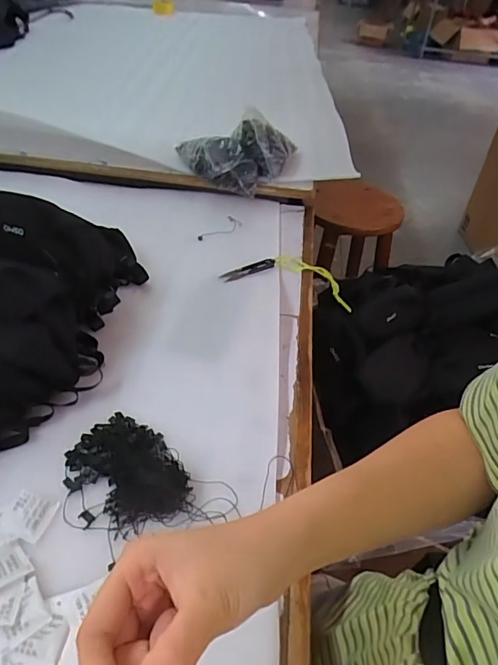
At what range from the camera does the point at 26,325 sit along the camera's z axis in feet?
1.575

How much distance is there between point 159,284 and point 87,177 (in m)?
0.345

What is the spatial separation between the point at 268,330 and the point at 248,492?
23.8cm

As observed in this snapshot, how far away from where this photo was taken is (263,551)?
0.243 meters

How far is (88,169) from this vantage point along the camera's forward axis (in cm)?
88.7

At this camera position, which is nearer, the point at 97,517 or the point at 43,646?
the point at 43,646

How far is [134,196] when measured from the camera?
35.39 inches

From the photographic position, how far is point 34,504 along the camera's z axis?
42.4 cm

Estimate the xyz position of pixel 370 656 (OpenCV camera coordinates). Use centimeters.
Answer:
(9.2, 24.7, 36.1)

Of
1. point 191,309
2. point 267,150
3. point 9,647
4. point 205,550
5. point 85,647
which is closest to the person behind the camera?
point 85,647

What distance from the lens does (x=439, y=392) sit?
2.721ft

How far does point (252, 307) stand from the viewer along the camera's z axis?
2.161 feet

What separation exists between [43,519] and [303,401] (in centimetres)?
28.8

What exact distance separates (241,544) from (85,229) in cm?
44.1

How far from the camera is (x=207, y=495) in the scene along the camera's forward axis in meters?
0.438

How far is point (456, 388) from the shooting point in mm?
844

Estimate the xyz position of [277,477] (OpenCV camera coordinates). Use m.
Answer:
(0.028, 0.143, 0.469)

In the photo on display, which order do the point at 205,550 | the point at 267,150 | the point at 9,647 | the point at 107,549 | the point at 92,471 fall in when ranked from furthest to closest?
the point at 267,150 → the point at 92,471 → the point at 107,549 → the point at 9,647 → the point at 205,550

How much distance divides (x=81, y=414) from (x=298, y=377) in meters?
0.253

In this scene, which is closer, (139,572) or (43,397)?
(139,572)

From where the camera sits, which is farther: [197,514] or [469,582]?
[197,514]

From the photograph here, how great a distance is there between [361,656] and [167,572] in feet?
0.763

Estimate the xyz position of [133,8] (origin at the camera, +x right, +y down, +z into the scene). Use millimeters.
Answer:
(-441, -1238, 1815)
